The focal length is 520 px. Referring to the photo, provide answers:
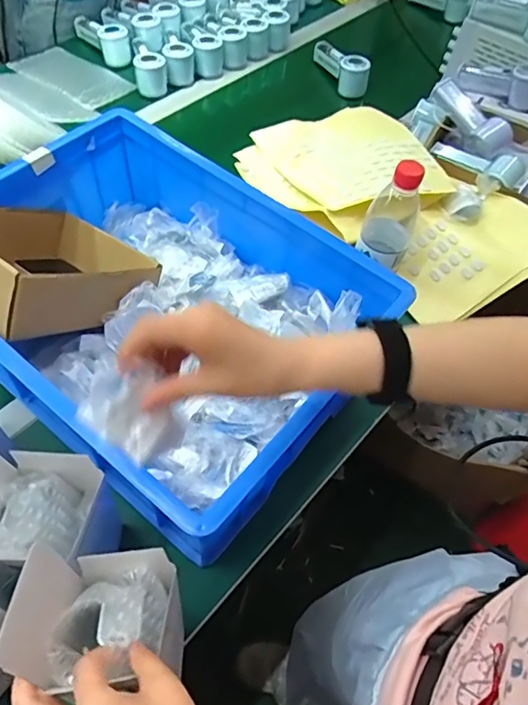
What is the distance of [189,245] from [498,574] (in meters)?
0.519

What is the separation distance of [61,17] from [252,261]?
0.738m

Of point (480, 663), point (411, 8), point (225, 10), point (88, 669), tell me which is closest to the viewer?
point (480, 663)

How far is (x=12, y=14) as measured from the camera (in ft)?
3.324

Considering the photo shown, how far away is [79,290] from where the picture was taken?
54.3 centimetres

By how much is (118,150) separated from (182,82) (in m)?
0.363

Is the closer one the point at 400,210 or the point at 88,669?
the point at 88,669

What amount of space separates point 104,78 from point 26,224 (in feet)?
1.659

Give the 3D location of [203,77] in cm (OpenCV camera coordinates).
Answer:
(-11.8, -53.9, 102.1)

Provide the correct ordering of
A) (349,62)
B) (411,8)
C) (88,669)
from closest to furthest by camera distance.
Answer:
(88,669) → (349,62) → (411,8)

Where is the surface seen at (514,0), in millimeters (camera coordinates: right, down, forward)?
(411, -578, 855)

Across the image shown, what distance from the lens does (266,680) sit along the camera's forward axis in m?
1.079

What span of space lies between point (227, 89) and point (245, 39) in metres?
0.131

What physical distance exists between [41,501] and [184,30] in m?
1.029

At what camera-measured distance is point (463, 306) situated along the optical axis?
0.717 meters

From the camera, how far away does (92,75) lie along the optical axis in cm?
103.3

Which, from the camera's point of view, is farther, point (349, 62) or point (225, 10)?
point (225, 10)

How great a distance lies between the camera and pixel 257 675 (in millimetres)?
1086

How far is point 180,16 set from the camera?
1.060 meters

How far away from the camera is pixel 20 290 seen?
0.480 meters

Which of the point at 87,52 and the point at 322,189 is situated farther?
the point at 87,52

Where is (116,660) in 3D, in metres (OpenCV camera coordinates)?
(-0.094, 0.196, 0.331)

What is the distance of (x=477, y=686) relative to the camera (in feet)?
0.883
